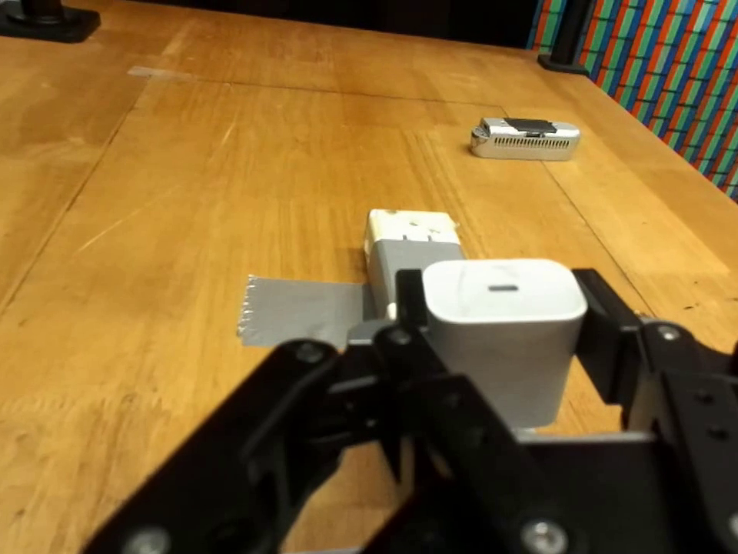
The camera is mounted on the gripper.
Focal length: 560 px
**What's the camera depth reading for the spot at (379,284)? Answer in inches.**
10.1 in

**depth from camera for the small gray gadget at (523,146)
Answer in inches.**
16.8 in

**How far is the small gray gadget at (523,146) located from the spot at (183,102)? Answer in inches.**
10.4 in

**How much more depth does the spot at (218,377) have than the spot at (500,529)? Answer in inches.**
6.3 in

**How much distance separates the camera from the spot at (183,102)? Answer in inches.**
17.5 in

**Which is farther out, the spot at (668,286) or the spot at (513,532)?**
the spot at (668,286)

